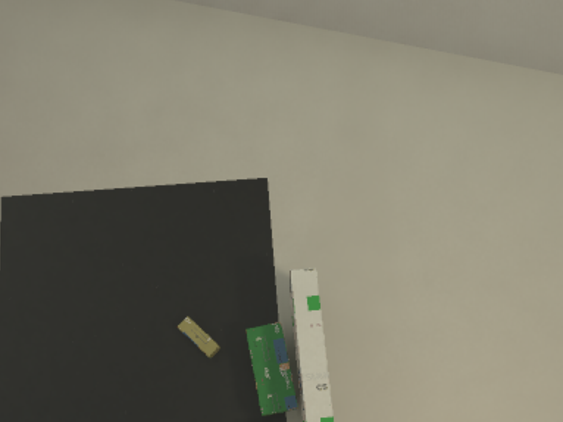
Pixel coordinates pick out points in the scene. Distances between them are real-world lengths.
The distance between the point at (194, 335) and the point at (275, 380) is 0.141 meters.
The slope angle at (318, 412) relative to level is 0 deg.
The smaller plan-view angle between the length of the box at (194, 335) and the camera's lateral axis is 43 deg.
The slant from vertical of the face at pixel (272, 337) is 90 deg.
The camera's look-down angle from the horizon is 72 deg.
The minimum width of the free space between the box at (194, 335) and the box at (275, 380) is 0.042 meters.
